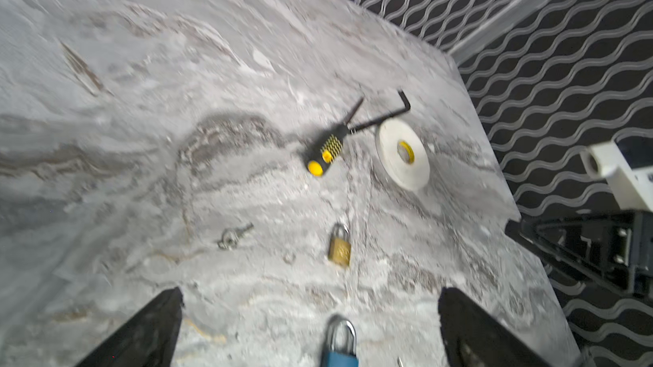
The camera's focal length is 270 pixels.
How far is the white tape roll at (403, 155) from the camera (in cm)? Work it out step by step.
Real span ≈ 11.6 cm
Opposite edges: (386, 121), (419, 188)
Span in the image = √((419 − 386)² + (188 − 121)²) = 75 px
Depth = focal length × real span / span in the image = 270 × 11.6 / 75 = 41.8 cm
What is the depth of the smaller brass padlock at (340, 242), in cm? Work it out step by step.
Real span ≈ 4.5 cm
Opposite edges: (338, 264), (343, 225)
Span in the image = √((343 − 338)² + (264 − 225)²) = 39 px
Depth = focal length × real span / span in the image = 270 × 4.5 / 39 = 31.2 cm
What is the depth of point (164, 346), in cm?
8.4
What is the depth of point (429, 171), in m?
0.463
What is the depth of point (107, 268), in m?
0.190
